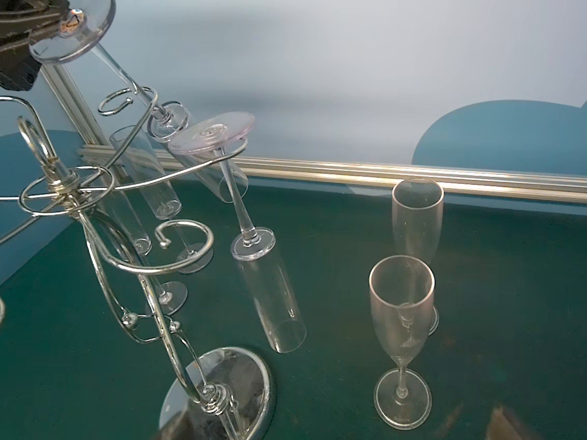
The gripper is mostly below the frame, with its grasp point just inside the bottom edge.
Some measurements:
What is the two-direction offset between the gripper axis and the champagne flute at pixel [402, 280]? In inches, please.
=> Aligning the claw with the champagne flute at pixel [402, 280] in the gripper's frame takes 2.5 inches right and 3.7 inches down.
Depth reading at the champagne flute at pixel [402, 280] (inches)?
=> The camera is 12.3 inches from the champagne flute at pixel [402, 280].
